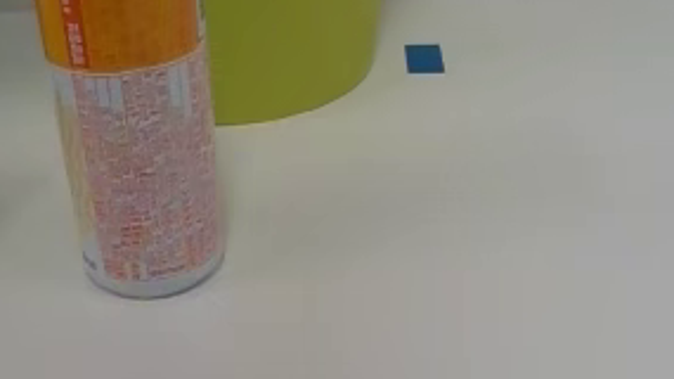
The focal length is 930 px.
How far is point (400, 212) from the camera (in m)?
0.369
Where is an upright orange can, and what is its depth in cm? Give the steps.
Position in the image: (133, 88)
Edge pixels: (56, 94), (209, 79)
Apparent span = sqrt((209 - 56)^2 + (94 - 79)^2) = 154 px
True span ≈ 4.9 cm
Depth = focal length * true span / apparent span = 930 * 4.9 / 154 = 29.6 cm
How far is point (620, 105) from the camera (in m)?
0.433
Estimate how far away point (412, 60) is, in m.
0.490
